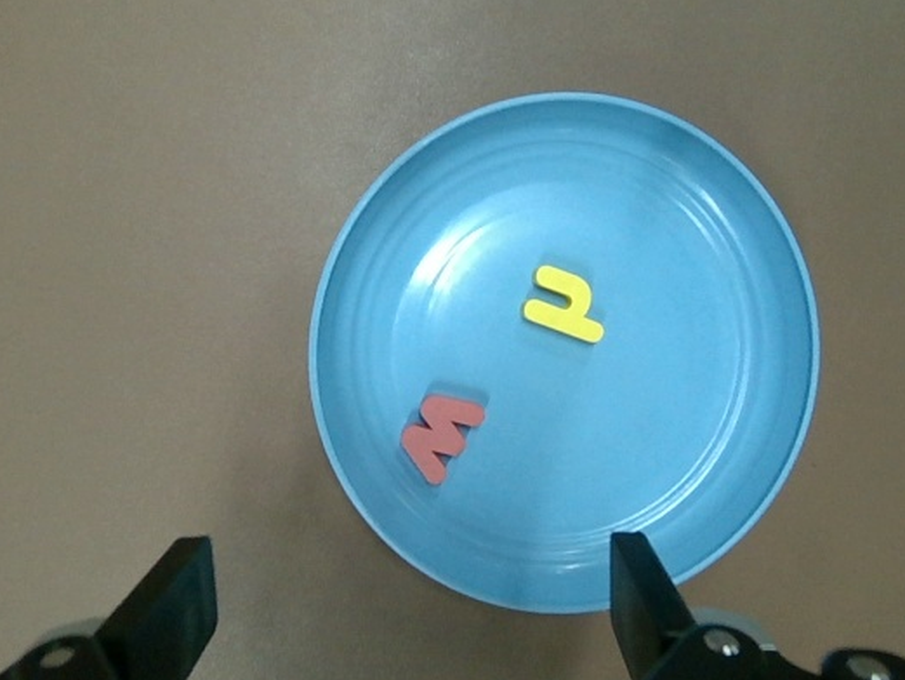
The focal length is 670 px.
Which vertical image direction should the gripper follow to keep its distance from the yellow letter at pixel [565, 322]?
Down.
If the robot picked up the red letter at pixel [443, 433] and carried it over to the yellow letter at pixel [565, 322], would it move up or down in the image?
Up.
Which way, right or left, must a person slide the yellow letter at pixel [565, 322] in this image to put it in line with the gripper?
Left.
Advancing 230 mm: do the gripper fingertips stop short of the red letter at pixel [443, 433]?
No.
